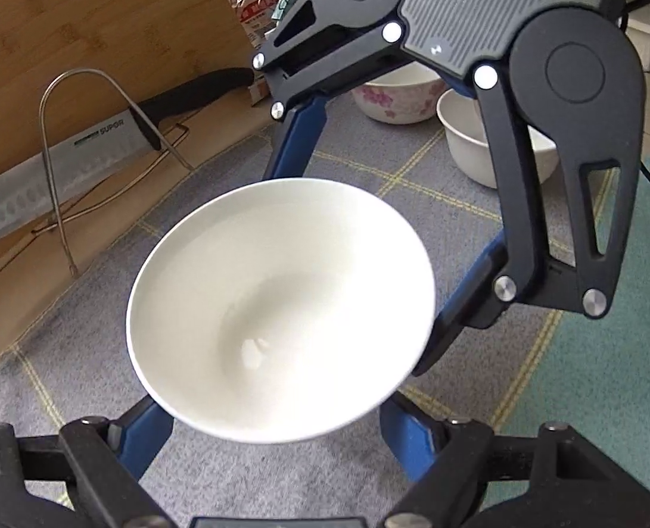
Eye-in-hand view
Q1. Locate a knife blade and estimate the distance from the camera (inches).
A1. (19, 191), 11 inches

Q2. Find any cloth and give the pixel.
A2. (223, 463)

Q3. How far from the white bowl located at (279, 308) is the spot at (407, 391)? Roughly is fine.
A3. 4 inches

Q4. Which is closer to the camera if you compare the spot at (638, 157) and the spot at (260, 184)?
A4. the spot at (638, 157)

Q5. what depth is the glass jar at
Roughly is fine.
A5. I can't spot any glass jar.

